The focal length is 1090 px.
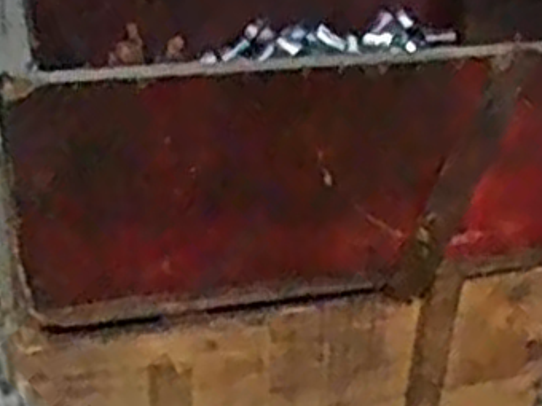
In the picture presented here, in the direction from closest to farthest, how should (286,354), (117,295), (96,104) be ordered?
(96,104), (117,295), (286,354)

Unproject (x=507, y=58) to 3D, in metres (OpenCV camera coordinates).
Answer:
(0.128, -0.078, 0.589)

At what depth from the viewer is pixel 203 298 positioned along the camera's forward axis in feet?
2.062

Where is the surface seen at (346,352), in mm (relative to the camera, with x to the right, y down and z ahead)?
(48, 95, 690)

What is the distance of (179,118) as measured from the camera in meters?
0.556

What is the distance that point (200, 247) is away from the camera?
604mm

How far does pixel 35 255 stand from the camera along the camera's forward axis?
586 mm

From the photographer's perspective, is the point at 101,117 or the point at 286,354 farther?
the point at 286,354

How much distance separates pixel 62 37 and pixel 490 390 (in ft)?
1.256

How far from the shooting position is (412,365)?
2.340ft

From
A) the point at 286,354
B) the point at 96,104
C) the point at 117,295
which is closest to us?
the point at 96,104

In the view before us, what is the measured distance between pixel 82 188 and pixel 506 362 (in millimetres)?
329

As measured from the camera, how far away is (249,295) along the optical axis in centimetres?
63.8

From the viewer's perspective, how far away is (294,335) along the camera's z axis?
26.31 inches

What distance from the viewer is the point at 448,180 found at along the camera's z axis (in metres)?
0.627

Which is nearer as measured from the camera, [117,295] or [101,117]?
[101,117]

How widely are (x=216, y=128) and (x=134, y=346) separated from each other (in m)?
0.153

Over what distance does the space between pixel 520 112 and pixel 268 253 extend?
0.162 meters

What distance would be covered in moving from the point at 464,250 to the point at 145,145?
21.6 centimetres

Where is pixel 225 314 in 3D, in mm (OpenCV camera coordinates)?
(-27, 66, 644)

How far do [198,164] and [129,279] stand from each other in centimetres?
8.1

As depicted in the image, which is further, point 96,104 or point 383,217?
point 383,217

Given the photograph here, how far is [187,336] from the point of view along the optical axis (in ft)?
2.120
